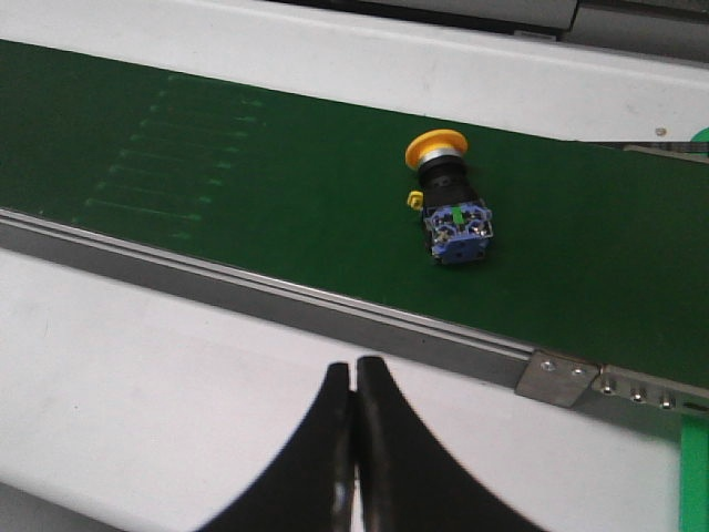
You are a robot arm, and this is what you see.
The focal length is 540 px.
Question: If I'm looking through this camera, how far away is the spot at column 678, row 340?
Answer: 28.1 centimeters

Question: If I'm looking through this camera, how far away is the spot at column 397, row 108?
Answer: 47.2 centimeters

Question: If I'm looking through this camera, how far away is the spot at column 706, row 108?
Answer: 44.8 centimeters

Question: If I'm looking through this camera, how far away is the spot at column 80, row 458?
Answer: 33.3 centimeters

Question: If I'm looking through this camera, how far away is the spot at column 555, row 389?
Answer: 31.5 centimeters

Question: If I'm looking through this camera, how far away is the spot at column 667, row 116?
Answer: 44.6 centimeters

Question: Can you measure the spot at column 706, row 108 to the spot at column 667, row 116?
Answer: 3.4 centimeters

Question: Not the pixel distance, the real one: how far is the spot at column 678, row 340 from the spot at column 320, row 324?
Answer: 20.3 centimeters

